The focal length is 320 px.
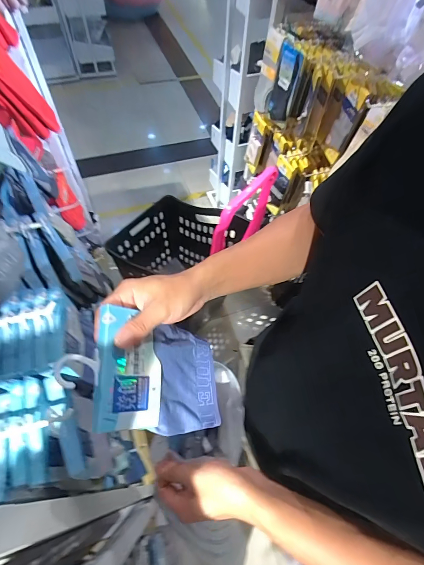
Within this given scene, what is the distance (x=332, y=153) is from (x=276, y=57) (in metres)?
0.389

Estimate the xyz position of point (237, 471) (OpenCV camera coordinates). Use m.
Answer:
(0.030, 0.217, 0.363)

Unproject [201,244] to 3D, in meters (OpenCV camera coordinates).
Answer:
(-0.050, -0.183, 1.538)

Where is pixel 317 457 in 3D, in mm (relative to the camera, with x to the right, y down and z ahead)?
(111, 185, 331)

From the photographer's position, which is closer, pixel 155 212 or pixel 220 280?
pixel 220 280

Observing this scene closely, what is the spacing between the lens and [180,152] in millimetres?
2529

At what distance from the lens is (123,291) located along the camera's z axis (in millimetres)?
353

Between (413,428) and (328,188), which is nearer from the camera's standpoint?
(413,428)

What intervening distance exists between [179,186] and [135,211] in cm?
42.1

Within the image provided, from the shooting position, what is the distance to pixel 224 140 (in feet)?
5.676

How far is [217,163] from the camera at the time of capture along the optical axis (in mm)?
1992

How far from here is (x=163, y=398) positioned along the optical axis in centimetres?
35.4

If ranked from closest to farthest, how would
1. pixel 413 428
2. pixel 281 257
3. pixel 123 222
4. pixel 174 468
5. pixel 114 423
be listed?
pixel 413 428 < pixel 114 423 < pixel 174 468 < pixel 281 257 < pixel 123 222

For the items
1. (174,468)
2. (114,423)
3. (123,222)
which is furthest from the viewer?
(123,222)

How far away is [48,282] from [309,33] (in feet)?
3.843

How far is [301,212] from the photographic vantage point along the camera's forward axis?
0.456m

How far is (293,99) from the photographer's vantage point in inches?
44.86

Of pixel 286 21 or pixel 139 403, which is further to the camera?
pixel 286 21

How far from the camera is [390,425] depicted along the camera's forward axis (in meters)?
0.237

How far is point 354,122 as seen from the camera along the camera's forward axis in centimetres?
95.7

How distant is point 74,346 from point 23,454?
0.462 ft

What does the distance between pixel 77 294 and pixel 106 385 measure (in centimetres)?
36.8

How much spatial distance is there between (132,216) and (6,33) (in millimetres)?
1670
